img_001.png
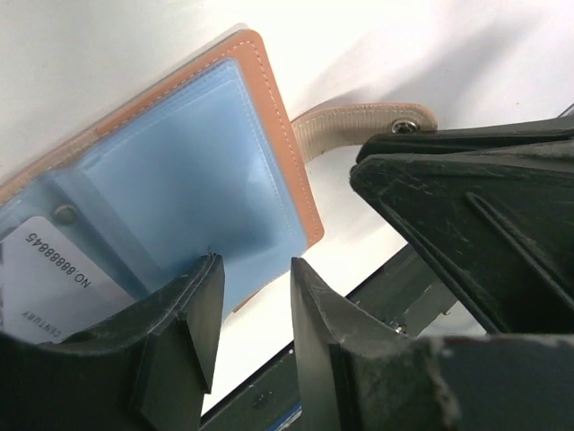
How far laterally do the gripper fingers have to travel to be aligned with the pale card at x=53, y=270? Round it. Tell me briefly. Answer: About 0.06 m left, I think.
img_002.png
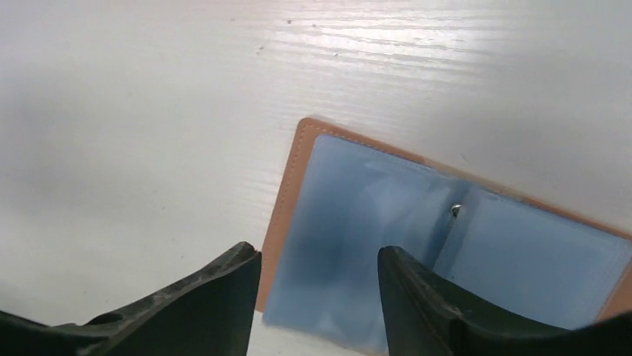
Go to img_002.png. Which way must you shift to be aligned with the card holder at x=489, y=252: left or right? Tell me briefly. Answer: Hmm, right.
